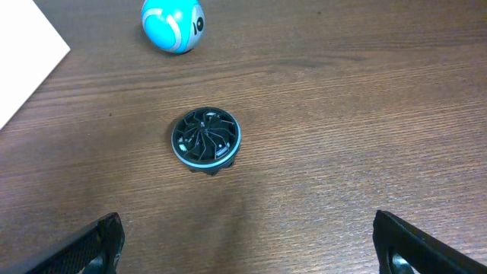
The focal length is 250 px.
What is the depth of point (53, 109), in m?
0.230
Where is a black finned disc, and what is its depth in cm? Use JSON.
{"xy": [205, 138], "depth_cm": 18.5}
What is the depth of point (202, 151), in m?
0.181
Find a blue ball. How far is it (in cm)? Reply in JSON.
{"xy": [173, 17], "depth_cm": 21.9}
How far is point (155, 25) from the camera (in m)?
0.224
